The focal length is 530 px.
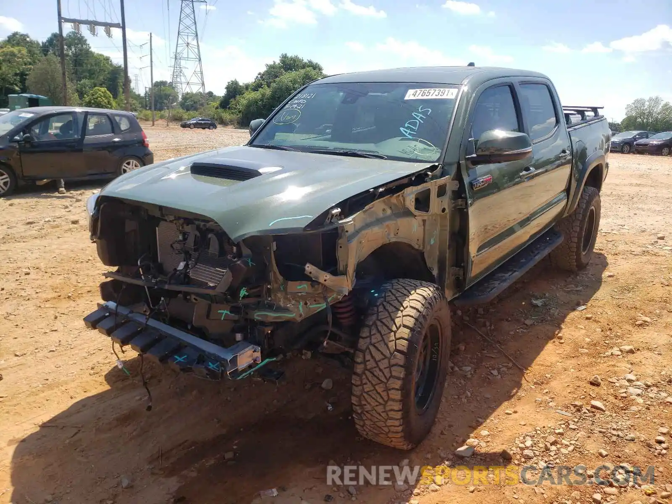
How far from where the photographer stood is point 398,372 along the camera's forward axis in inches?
103

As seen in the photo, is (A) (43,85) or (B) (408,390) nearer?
(B) (408,390)

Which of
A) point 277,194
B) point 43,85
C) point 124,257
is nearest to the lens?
point 277,194

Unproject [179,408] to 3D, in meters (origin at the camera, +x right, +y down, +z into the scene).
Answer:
(-1.00, 1.00, 3.38)

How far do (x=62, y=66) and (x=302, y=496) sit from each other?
95.4 ft

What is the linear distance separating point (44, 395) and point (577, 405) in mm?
3459

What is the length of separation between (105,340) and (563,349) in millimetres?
3600

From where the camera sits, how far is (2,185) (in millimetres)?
9312

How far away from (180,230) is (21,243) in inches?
189

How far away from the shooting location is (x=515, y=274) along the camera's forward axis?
421 centimetres

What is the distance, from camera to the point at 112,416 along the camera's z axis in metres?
3.28

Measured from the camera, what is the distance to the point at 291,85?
44.3 m

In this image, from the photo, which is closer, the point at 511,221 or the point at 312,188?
the point at 312,188

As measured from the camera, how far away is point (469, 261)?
11.4ft

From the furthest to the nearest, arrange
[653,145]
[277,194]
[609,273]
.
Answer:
[653,145], [609,273], [277,194]

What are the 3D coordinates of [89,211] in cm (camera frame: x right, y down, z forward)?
(-141, -23, 303)

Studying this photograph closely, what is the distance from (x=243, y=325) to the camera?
2590 millimetres

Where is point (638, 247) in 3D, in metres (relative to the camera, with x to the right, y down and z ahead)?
(3.79, -0.06, 6.62)

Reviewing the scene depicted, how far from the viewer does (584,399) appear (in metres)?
3.46

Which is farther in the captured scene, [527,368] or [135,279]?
[527,368]

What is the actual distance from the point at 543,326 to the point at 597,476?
1.93 meters

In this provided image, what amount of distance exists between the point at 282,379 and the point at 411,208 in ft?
3.78

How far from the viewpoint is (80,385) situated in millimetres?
3613
